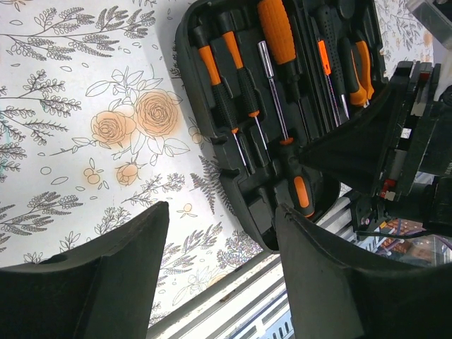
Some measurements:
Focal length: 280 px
Starting at the long-shaft screwdriver seen at (227, 109) in the picture, which horizontal direction leads away from the large screwdriver seen at (300, 187), right or left?

Left.

If a flashlight at the long-shaft screwdriver seen at (227, 109) were aimed straight at the large screwdriver seen at (300, 187), which way across the photo would its beam point, right or left?

Right.

Measuring in pixels up from the bottom edge of the photo, is the large screwdriver seen at (300, 187) at a greater height than the long-shaft screwdriver seen at (227, 109)?

No.

If the items were numbered upward starting from the bottom of the picture, which of the fat orange handle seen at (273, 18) or the large screwdriver seen at (300, 187) gets the larger number?

The fat orange handle.

Reading the photo as a north-up map, which of the long-shaft screwdriver seen at (227, 109) or the fat orange handle would you reach first when walking in from its southern edge?

The long-shaft screwdriver.

